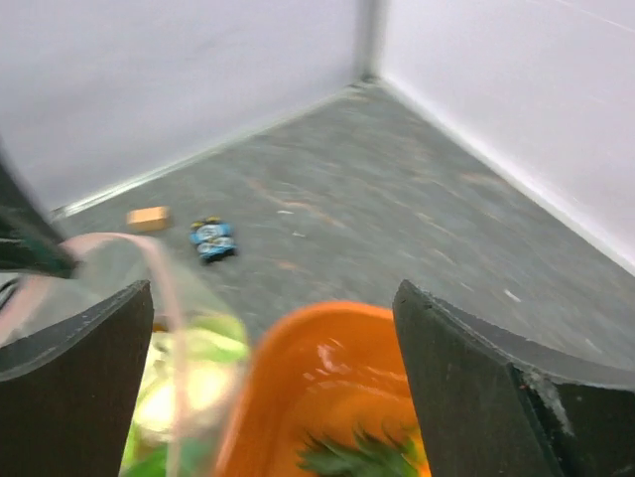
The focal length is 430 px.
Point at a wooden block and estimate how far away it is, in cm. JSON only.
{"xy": [147, 219], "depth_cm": 62.5}
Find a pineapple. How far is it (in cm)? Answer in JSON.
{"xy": [389, 457], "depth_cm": 36.4}
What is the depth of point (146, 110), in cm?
71.2
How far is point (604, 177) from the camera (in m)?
0.55
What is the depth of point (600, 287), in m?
0.53
